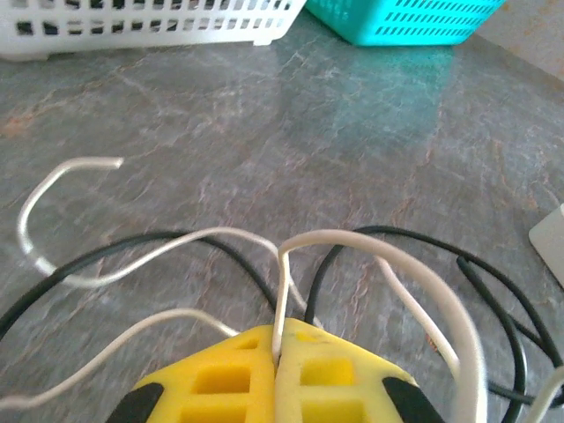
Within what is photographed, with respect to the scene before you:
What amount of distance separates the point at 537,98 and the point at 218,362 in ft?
1.44

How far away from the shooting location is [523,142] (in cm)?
28.0

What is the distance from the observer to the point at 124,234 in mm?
127

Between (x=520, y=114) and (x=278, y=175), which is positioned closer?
(x=278, y=175)

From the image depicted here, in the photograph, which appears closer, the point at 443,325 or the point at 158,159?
the point at 443,325

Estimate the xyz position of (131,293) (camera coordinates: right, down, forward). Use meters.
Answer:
(-0.048, 0.027, 0.114)

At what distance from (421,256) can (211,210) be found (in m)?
0.10

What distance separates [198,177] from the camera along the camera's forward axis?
0.512 ft

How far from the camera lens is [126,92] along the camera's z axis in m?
0.18

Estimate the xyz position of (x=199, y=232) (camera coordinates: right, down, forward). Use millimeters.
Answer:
(-31, 8, 136)

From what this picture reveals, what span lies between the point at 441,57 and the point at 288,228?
32.5 cm

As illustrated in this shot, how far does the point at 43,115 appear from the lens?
0.509ft

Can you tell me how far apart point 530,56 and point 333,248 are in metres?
0.55

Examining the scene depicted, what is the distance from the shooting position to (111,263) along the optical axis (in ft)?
0.39

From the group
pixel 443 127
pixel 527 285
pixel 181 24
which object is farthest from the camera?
pixel 443 127

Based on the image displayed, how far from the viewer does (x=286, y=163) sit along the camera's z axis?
0.589 feet

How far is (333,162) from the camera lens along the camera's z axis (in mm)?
191

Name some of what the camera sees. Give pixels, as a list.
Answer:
- white cable (370, 247)
